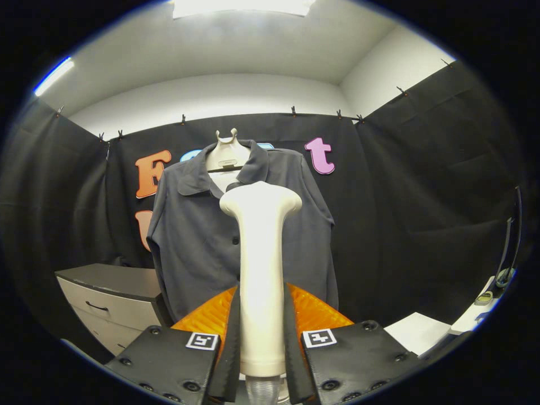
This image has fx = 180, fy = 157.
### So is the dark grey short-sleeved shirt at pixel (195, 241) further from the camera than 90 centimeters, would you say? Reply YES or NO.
NO

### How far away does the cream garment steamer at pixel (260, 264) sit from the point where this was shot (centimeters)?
12.0

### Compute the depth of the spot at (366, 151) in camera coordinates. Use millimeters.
1232

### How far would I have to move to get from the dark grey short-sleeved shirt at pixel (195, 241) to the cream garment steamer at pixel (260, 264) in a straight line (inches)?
12.4

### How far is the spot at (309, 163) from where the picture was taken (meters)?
1.148

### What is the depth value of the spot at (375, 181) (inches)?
45.8

